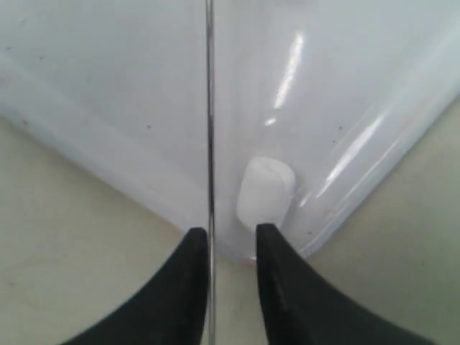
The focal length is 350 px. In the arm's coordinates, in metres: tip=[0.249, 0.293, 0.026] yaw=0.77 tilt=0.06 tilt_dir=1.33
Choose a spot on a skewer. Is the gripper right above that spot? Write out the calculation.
Skewer: at (209, 108)
Going straight down, the gripper lands at: (227, 211)
Error right in the picture ≈ -0.008 m
Error up in the picture ≈ 0.044 m
Picture right, in the arm's axes = (cos(yaw), sin(yaw)) = (cos(0.77), sin(0.77)) = (0.718, 0.696)
Picture up, in the arm's axes = (-sin(yaw), cos(yaw)) = (-0.696, 0.718)
Move = error right × picture right + error up × picture up = -0.008 × (0.718, 0.696) + 0.044 × (-0.696, 0.718) = (-0.036, 0.026) m
New position = tip + move = (0.249, 0.293) + (-0.036, 0.026) = (0.213, 0.319) m
Length of the move = √((-0.036)² + 0.026²) = 0.044 m
Lined up (within 0.02 m)? 0.044 ≥ 0.02, so no
